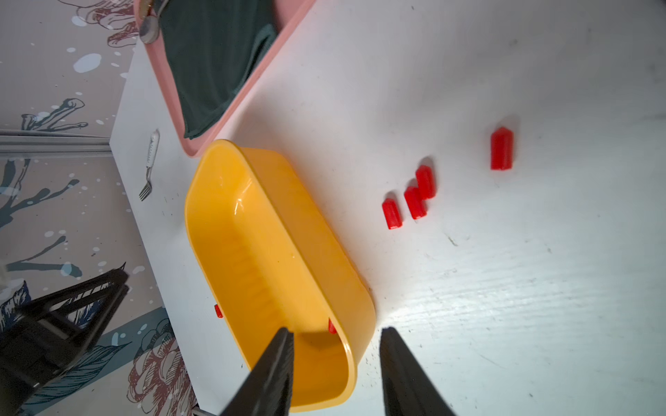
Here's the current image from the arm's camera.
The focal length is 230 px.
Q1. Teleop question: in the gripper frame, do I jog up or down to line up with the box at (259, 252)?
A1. down

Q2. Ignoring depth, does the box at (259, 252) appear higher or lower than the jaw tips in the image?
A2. higher

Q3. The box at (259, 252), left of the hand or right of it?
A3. left

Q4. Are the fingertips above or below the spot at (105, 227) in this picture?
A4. below

